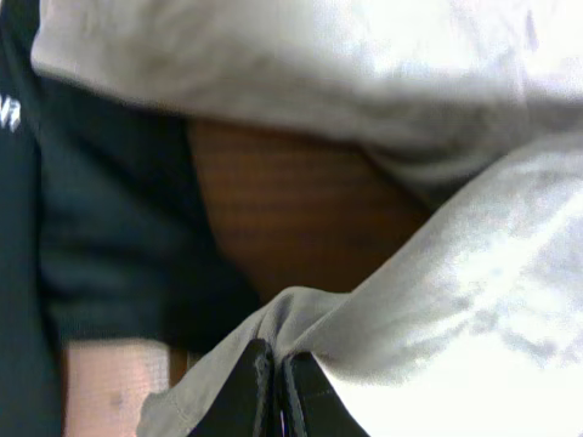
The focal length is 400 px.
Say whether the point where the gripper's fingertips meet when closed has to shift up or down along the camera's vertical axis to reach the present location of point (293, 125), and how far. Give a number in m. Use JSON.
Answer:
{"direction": "up", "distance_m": 0.085}

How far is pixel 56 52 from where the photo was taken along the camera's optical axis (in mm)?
184

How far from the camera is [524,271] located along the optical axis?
234 millimetres

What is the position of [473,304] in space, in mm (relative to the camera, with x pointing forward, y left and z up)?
(222, -101, -48)

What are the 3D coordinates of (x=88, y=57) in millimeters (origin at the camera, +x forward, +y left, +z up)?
(189, 100, 79)

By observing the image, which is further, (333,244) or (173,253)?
(333,244)

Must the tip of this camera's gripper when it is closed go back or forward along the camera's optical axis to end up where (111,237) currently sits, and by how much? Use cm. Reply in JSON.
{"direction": "forward", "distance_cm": 9.5}

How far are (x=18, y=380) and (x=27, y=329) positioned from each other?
0.03 m

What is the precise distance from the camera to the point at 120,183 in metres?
0.19

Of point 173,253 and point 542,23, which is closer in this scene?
point 173,253

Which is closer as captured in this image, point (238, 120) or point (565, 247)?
point (238, 120)

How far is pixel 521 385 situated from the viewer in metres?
0.24

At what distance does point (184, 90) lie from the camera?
0.20m

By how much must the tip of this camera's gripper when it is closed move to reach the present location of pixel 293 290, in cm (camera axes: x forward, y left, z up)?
(11.9, -0.5, -0.5)

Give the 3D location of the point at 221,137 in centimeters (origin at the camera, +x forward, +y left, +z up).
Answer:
(21.3, 3.8, 4.4)

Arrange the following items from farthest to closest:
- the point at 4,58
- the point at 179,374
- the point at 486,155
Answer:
the point at 486,155
the point at 179,374
the point at 4,58

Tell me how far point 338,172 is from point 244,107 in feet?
0.21

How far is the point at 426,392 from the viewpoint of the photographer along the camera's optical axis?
0.22 meters

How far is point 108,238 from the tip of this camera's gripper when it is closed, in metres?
0.13

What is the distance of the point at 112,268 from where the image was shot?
192mm

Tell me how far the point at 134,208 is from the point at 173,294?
49 mm

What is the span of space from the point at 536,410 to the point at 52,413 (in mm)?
277

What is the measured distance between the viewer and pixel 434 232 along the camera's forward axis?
21.4 cm

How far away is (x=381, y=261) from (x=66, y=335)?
175 millimetres

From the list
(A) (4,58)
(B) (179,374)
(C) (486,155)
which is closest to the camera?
(A) (4,58)

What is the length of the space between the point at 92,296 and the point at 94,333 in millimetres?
20

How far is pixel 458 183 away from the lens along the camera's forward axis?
0.774 feet
